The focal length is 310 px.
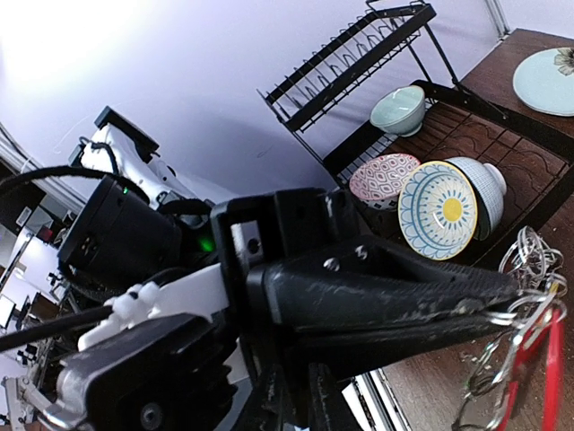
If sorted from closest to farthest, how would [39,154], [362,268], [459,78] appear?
[362,268] < [39,154] < [459,78]

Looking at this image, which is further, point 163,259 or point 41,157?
point 41,157

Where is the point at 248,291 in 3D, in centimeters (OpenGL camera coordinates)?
(-1.5, -2.8, -10.7)

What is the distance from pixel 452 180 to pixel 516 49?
0.43 m

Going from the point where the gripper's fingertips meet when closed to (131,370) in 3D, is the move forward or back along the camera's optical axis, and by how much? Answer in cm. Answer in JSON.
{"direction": "back", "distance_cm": 3.6}

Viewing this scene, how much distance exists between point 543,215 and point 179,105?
59.1cm

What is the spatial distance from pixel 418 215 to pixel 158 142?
1.558 ft

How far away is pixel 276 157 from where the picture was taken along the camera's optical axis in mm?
615

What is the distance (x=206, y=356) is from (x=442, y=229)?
1.239ft

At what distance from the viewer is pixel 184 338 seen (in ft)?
0.24

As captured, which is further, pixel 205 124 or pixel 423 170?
pixel 205 124

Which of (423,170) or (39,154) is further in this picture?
(39,154)

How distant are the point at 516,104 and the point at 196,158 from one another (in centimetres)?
61.1

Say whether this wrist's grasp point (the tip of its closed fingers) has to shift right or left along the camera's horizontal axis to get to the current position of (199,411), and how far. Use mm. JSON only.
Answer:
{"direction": "left", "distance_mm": 27}

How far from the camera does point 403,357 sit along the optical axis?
0.273 ft

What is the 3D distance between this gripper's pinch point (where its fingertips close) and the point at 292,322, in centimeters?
1.9

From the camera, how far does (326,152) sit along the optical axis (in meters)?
0.64

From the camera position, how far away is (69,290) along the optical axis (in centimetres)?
278.0

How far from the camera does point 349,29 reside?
48.7 centimetres

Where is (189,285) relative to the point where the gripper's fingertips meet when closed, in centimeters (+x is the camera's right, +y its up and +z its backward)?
(-3.9, 2.8, -1.4)

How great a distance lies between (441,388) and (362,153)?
471mm

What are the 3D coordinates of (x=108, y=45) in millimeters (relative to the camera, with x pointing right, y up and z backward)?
(-324, 298, -419)

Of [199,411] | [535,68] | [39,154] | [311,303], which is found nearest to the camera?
[199,411]

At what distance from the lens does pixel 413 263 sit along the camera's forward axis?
4.39 inches

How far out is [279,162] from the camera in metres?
0.62

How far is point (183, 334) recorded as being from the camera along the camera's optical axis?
74mm

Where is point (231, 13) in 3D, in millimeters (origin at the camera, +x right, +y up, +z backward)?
(-104, 349, -450)
